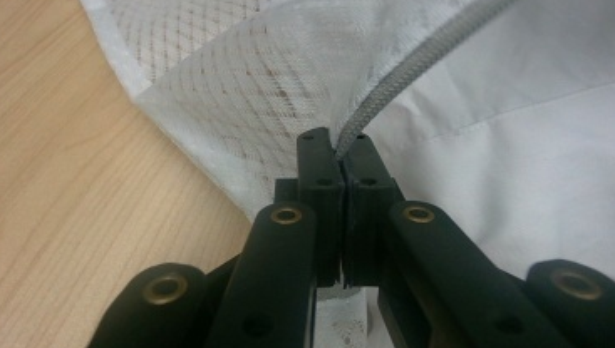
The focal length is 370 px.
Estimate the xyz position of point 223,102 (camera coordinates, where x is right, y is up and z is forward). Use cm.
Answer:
(-3.4, 2.9, 14.8)

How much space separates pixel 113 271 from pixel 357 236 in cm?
12.2

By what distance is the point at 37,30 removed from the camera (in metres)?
0.194

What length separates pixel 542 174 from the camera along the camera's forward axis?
17.2 centimetres

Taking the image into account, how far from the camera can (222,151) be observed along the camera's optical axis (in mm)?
150

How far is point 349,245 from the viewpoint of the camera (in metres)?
0.083

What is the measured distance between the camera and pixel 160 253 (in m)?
0.158

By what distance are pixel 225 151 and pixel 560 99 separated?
0.555 feet

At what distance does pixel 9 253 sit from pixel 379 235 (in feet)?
0.537

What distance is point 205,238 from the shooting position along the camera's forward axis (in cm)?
16.1

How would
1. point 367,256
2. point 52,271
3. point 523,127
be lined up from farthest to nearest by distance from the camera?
point 523,127, point 52,271, point 367,256

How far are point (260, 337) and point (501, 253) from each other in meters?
0.145

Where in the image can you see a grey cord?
[419, 57]

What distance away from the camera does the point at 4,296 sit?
150 mm

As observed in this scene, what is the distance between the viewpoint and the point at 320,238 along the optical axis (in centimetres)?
8.3

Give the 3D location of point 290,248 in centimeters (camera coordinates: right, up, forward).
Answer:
(-0.3, -1.4, 6.6)

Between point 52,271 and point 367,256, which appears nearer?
point 367,256
